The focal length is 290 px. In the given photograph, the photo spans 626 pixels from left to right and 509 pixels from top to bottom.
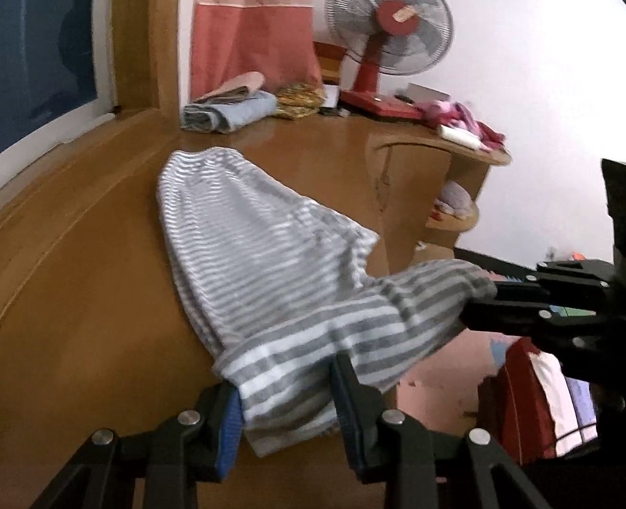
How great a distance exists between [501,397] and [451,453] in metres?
1.000

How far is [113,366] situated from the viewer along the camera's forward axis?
0.198 m

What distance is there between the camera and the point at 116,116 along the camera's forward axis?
0.442 m

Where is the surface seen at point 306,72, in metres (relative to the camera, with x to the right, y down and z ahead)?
(-0.009, -0.544, 0.757)

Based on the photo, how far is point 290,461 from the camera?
6.51 inches

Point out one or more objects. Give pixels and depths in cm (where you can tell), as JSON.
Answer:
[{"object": "wooden counter", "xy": [35, 290]}, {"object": "striped garment", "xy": [250, 242], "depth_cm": 30.8}]

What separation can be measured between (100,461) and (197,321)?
201 mm

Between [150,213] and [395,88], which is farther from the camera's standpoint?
[395,88]

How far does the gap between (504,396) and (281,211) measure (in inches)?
36.21

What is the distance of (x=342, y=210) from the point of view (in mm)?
405

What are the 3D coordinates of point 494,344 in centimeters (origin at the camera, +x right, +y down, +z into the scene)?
(86.4, 39.6, 114.2)

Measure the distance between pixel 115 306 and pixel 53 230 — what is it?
17.0cm

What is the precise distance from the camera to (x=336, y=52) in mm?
879

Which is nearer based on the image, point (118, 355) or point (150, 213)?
point (118, 355)

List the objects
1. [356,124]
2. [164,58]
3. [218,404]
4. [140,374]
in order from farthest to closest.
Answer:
[356,124]
[164,58]
[140,374]
[218,404]

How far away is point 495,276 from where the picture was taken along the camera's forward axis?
1.543m

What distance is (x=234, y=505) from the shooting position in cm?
13.5

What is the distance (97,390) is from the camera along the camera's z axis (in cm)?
17.9
